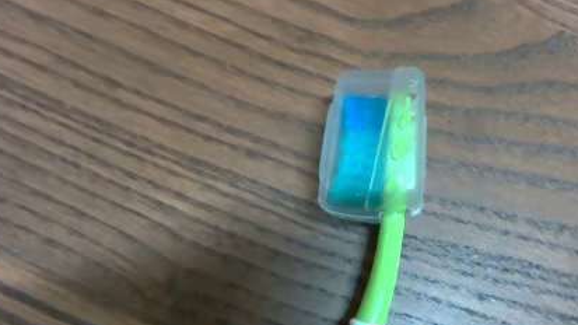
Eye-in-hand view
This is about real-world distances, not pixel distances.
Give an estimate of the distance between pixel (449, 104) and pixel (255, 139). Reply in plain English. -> The vector from pixel (449, 104) to pixel (255, 139) has a length of 5.4 centimeters.
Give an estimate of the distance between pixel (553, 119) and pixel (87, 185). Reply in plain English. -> The vector from pixel (553, 119) to pixel (87, 185) has a length of 12.4 centimeters.
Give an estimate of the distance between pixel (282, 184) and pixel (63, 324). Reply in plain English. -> The vector from pixel (282, 184) to pixel (63, 324) has a length of 5.8 centimeters.
